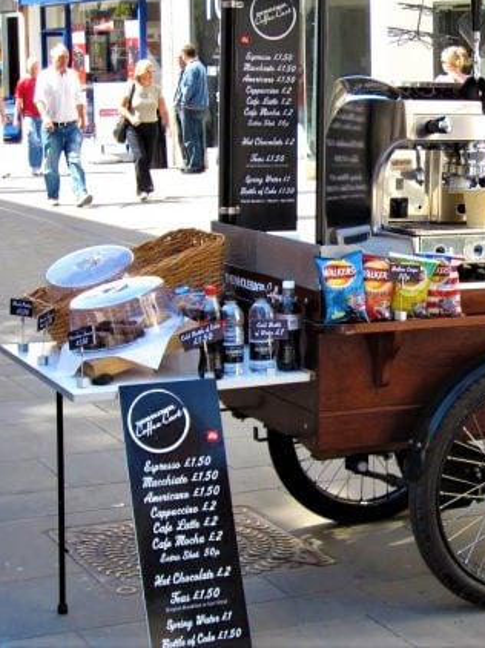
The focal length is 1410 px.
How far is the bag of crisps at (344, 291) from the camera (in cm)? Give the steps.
Opposite edges: (339, 256), (345, 322)
True size ~ 20.3 cm
Size in pixels = sqrt((345 - 339)**2 + (322 - 256)**2) = 66 px
Distance = focal length * true size / size in pixels = 1410 * 20.3 / 66 = 433.7 cm
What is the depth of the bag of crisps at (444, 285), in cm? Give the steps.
Opposite edges: (443, 254), (444, 316)
True size ~ 19.5 cm
Size in pixels = sqrt((444 - 443)**2 + (316 - 254)**2) = 62 px
Distance = focal length * true size / size in pixels = 1410 * 19.5 / 62 = 443.5 cm
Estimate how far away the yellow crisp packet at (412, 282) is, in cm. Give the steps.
Opposite edges: (407, 254), (407, 319)
True size ~ 20.1 cm
Size in pixels = 319 - 254 = 65 px
Distance = focal length * true size / size in pixels = 1410 * 20.1 / 65 = 436.0 cm
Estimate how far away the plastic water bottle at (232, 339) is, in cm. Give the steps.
Opposite edges: (231, 293), (233, 376)
True size ~ 25.4 cm
Size in pixels = sqrt((233 - 231)**2 + (376 - 293)**2) = 83 px
Distance = focal length * true size / size in pixels = 1410 * 25.4 / 83 = 431.5 cm
